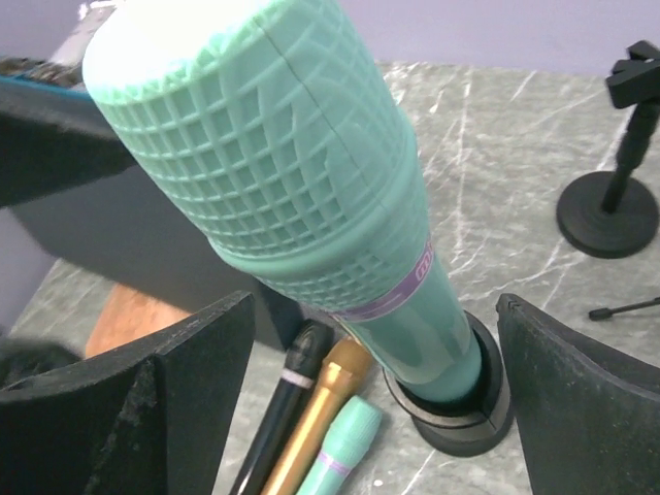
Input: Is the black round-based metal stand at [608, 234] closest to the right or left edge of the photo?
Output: Right.
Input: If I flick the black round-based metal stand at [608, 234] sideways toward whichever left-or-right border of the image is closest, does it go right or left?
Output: Right.
